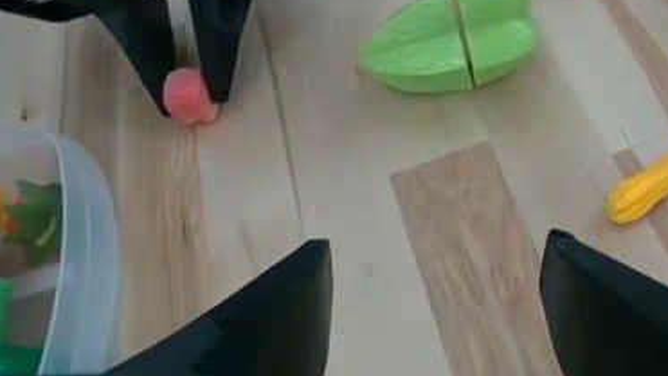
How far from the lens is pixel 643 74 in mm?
244

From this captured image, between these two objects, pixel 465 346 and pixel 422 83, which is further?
pixel 422 83

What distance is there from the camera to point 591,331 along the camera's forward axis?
83 mm

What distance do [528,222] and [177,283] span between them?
0.152 m

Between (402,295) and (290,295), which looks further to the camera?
(402,295)

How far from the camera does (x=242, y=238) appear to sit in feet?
0.865

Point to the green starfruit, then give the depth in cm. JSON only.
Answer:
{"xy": [454, 33], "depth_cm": 23.9}

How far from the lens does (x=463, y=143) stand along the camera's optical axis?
25.4 centimetres

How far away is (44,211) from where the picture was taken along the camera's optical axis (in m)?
0.257

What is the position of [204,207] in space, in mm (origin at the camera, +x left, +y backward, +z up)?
(60, -278, -9)

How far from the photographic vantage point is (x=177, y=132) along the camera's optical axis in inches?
12.03

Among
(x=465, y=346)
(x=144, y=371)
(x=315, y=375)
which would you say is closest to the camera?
(x=144, y=371)

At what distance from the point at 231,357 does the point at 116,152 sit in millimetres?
269

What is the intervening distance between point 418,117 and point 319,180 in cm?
5.4

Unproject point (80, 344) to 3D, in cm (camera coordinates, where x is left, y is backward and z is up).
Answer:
(8.7, -21.0, -5.4)

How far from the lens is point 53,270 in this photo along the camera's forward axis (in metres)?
0.275

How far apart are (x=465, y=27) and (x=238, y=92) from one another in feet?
0.414

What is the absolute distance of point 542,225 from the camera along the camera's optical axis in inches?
8.90
